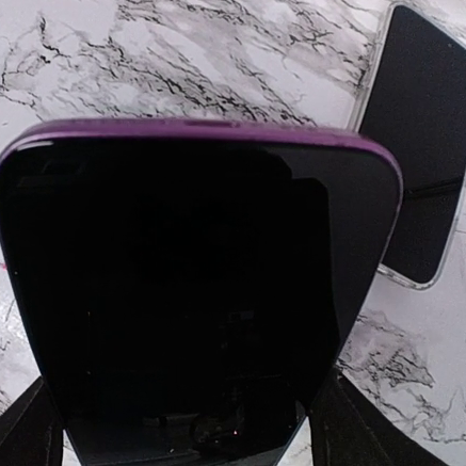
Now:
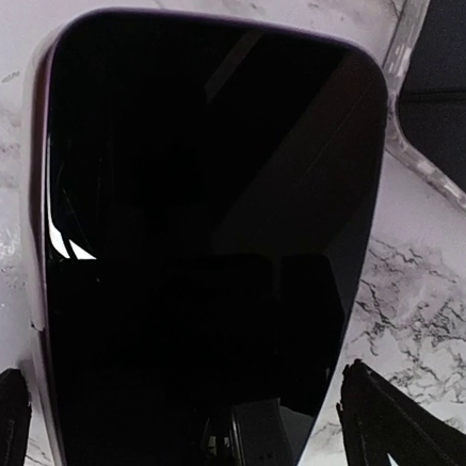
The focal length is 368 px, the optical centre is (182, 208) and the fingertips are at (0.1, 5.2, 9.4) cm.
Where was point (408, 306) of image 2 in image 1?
[361, 353]
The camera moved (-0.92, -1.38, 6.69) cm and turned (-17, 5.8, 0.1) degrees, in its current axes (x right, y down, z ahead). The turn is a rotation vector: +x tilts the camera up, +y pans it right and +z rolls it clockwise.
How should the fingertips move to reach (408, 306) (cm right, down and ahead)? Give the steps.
Match in image 1: (361, 353)
Lens distortion: significant, but it mostly cancels in the depth
Corrected for the turn = (361, 353) rotated by (17, -5.8, -0.1) degrees = (307, 233)
Disparity in x = 307 - 408 = -101 px
Pixels from centre = 307 - 182 = 125 px
Depth = (focal length * move right - pixels from centre * move ahead) / disparity = (368 * (-0.92) - 125 * 6.69) / (-101) = (-338.56 - 836.25) / (-101) = -1174.81 / (-101) = 11.6 cm
Right of the camera: about 8.4 cm
Down from the camera: about 3.7 cm
Offset = (right, down, depth) - fingertips = (8.4, 3.7, 11.6) - (0.1, 5.2, 9.4) = (8.3, -1.5, 2.2) cm
Is that point where the fingertips would close? no
